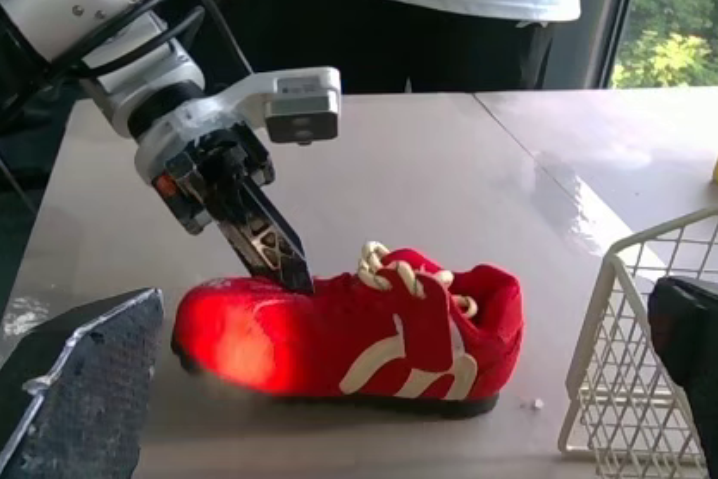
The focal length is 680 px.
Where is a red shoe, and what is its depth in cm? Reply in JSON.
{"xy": [383, 335], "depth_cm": 29.3}
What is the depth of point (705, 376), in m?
0.089
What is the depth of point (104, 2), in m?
0.321
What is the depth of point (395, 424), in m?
0.312
